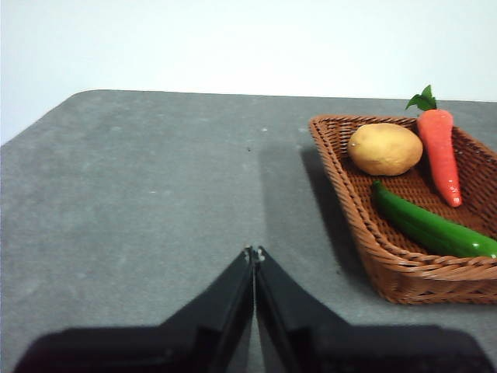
Relative position in the image: is the red-orange carrot right or left of the brown wicker basket at <365, 234>?
=> right
The green pepper at <427, 225> needs to end up where the brown wicker basket at <365, 234> is; how far left/right, up/down and forward/back should it go by the camera's axes? Report lengths in inches.
=> 2.7 inches to the left; 0.0 inches down; 1.9 inches back
The yellow-brown potato left of the hand?
=> no
